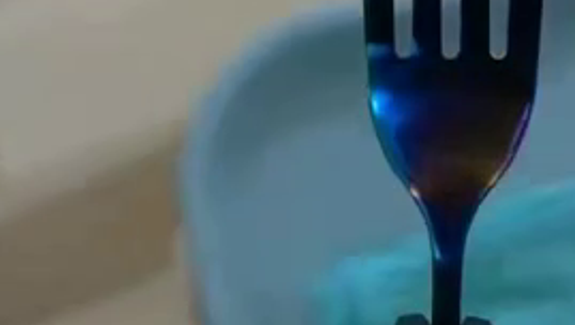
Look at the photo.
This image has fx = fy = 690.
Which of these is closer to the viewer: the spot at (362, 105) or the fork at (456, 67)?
the fork at (456, 67)
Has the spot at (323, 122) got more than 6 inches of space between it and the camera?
yes
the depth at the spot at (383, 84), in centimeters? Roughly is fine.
around 10 centimeters
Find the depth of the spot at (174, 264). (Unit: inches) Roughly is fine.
around 11 inches
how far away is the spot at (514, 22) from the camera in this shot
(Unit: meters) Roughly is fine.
around 0.10 meters
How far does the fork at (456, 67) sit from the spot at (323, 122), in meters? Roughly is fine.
around 0.18 meters
